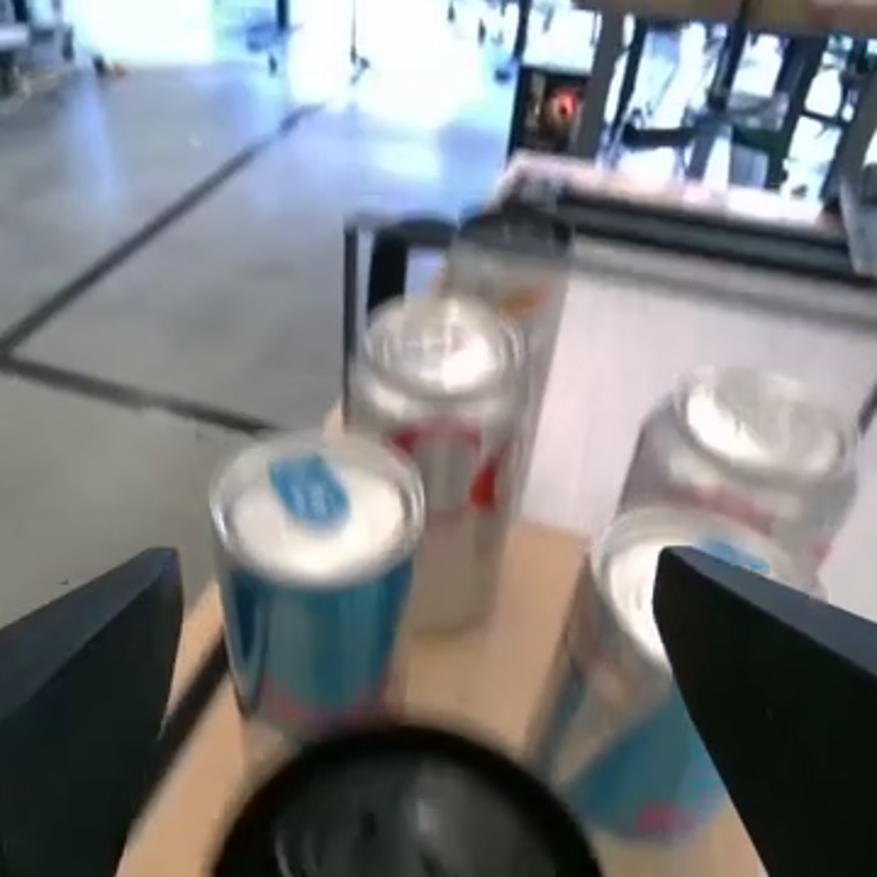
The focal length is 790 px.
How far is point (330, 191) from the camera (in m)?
2.74
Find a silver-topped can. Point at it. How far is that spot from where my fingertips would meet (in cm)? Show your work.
Where the fingertips would meet: pixel (422, 585), depth ≈ 11.0 cm
Silver-topped can: pixel (434, 398), depth ≈ 25.0 cm
Forward = object depth - fingertip depth = 25.0 - 11.0 = 14.0 cm
Right of the fingertips ≈ 1.7 cm
Down from the fingertips ≈ -3.4 cm
Distance = √(forward² + right² + down²) = √(14.0² + 1.7² + (-3.4)²) = 14.5 cm
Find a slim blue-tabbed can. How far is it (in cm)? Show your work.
Location: (317, 495)
Opposite edges: (223, 602), (410, 581)
Apparent span = √((410 - 223)² + (602 - 581)²) = 188 px
Real span ≈ 4.5 cm
Depth = focal length × real span / apparent span = 790 × 4.5 / 188 = 18.9 cm
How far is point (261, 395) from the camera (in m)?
1.78
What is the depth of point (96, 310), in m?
2.05
